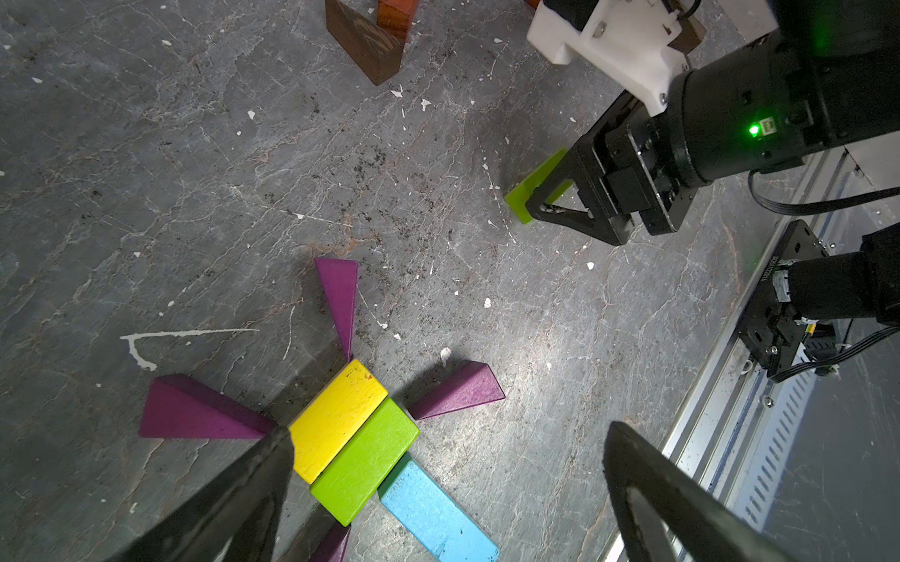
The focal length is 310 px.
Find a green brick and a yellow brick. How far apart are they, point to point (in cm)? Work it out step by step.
Green brick: pixel (345, 484), depth ≈ 17.5 cm
Yellow brick: pixel (326, 424), depth ≈ 17.8 cm
Gap across the image ≈ 3.2 cm
Depth gap = 17.8 - 17.5 = 0.3 cm
Distance = √(gap across the image² + depth gap²) = √(3.2² + 0.3²) = 3.2 cm
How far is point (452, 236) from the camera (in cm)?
25.5
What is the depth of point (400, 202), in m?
0.247
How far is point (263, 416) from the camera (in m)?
0.192
